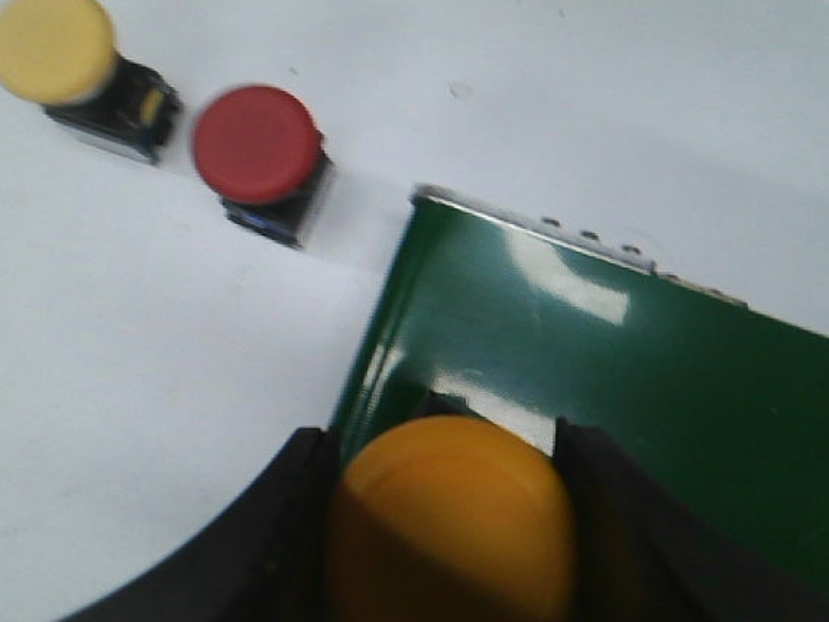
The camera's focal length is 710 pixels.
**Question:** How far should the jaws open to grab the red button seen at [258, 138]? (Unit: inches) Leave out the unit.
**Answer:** 1.5

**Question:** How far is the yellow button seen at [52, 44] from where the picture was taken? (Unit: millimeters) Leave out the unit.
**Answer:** 217

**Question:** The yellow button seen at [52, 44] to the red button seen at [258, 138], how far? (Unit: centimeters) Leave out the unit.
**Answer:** 6.8

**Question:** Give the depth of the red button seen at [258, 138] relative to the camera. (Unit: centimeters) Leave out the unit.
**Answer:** 21.8

